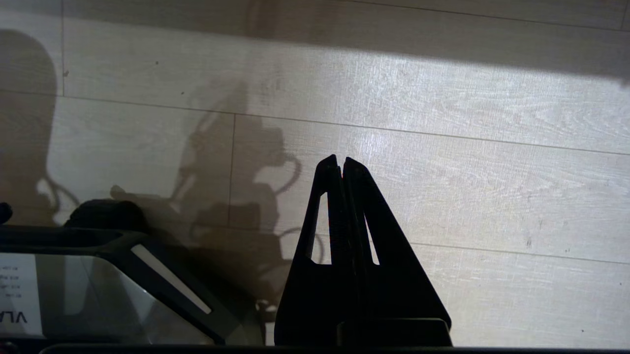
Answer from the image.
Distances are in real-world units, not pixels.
est. distance point (34, 47) to point (131, 101): 17.1 cm
camera-nearest of point (194, 335) and point (149, 73): point (194, 335)
distance from camera to point (484, 34): 51.5 cm
est. distance point (484, 34) to point (269, 96): 36.5 cm
Euclidean point (194, 335)–point (552, 87): 64.6 cm
point (269, 96) observed depth: 52.9 cm
point (131, 101) observed depth: 52.8 cm
